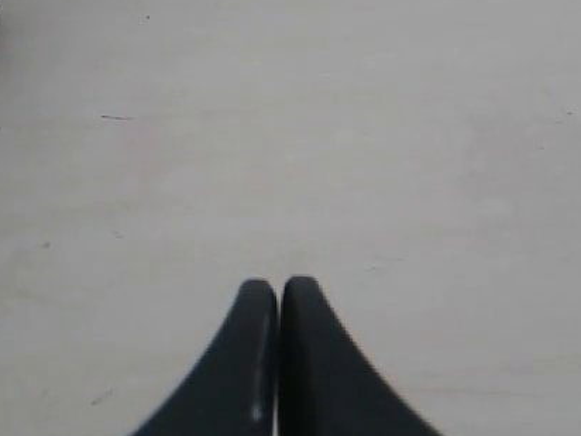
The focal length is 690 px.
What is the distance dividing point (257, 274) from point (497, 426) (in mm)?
131

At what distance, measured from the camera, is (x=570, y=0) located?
1.766ft

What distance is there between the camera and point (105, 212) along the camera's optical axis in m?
0.401

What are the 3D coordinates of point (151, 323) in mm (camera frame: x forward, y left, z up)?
(339, 66, -50)

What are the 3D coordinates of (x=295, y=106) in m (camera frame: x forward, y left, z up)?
(0.464, -0.003, 0.075)

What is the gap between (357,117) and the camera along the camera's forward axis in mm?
447

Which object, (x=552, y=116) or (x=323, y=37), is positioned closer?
(x=552, y=116)

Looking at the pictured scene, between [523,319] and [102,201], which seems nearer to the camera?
[523,319]

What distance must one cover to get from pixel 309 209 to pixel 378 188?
42mm

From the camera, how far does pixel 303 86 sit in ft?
1.576

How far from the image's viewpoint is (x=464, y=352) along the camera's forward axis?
31.4cm

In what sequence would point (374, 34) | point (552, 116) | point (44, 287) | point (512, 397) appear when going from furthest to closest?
point (374, 34) > point (552, 116) > point (44, 287) > point (512, 397)

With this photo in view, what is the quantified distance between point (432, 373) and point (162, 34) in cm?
36.7

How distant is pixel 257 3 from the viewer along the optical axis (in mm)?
583

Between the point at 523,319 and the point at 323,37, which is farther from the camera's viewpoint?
the point at 323,37

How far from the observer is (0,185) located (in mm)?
429

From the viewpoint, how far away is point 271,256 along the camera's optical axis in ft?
1.195

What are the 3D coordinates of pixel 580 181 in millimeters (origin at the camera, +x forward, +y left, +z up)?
(387, -160, 21)

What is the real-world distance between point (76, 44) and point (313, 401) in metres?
0.531

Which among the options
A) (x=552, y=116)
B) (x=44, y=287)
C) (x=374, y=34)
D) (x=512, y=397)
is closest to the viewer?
(x=512, y=397)

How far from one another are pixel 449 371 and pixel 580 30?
12.55 inches

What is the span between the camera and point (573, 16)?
52.0 centimetres

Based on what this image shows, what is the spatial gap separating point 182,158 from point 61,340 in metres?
0.140
